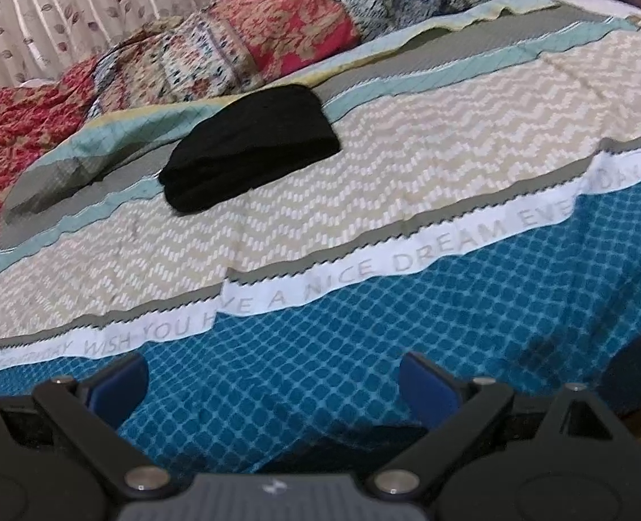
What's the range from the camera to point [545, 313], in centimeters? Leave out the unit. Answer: 22.3
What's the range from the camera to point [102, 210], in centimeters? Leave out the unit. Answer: 64.5
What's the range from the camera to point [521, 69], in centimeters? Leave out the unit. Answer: 47.3
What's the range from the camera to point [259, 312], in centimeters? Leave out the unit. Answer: 32.3
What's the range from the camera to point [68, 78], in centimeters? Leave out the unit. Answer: 96.2
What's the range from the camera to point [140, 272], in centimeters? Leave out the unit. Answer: 44.3
